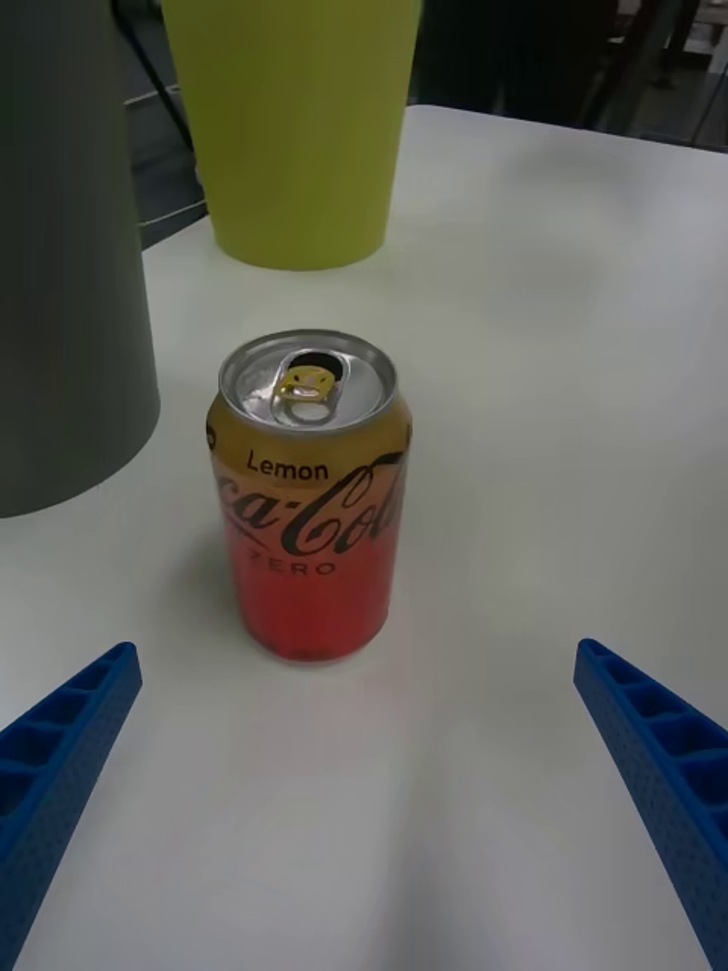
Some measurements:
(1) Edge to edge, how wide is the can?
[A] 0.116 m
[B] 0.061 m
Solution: B
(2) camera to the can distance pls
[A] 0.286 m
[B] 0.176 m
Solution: B
